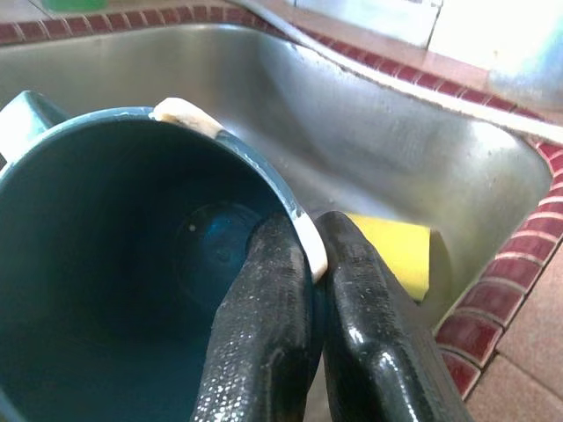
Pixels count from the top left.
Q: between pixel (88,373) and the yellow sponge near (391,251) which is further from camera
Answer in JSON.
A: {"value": "yellow sponge near (391,251)"}
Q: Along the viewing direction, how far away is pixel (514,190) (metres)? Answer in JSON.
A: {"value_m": 0.233}
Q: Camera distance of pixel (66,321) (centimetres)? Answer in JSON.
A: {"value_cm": 8.4}
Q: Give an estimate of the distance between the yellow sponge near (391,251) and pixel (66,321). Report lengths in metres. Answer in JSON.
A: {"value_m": 0.273}
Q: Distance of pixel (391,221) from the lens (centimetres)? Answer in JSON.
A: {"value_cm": 33.7}
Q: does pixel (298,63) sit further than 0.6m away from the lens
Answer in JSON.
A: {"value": false}
